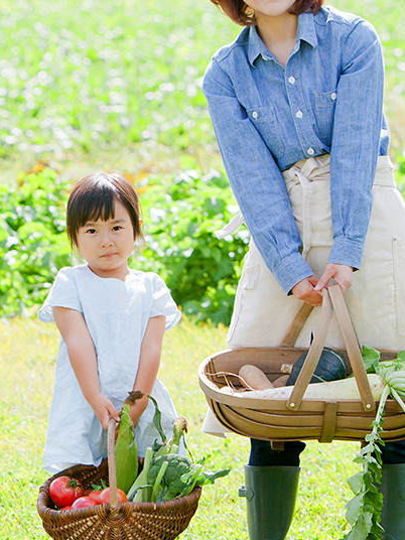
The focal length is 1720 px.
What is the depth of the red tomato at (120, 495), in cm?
517.2
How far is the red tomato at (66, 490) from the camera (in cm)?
541.8
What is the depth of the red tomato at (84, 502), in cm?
518.7
